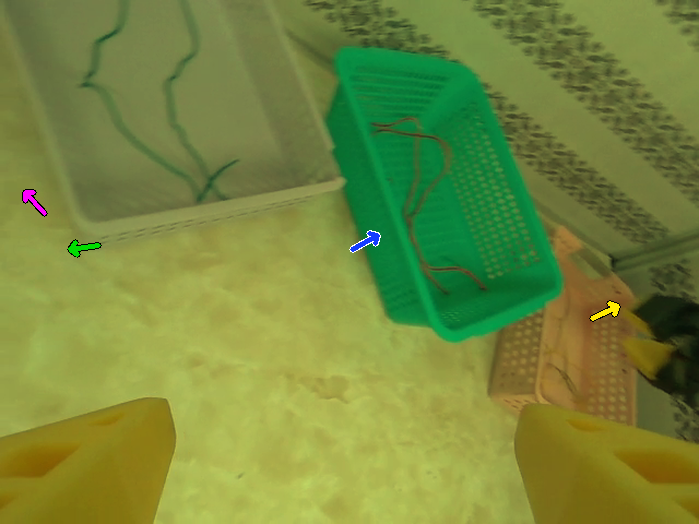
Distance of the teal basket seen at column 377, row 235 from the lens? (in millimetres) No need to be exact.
495 mm or so.
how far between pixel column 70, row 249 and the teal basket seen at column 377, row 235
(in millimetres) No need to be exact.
Roughly 304 mm in a straight line.
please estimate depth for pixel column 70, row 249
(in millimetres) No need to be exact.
370 mm from the camera.
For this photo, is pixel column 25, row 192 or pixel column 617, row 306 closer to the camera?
Pixel column 25, row 192 is in front.
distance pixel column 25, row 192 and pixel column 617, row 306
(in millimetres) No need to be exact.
836 mm
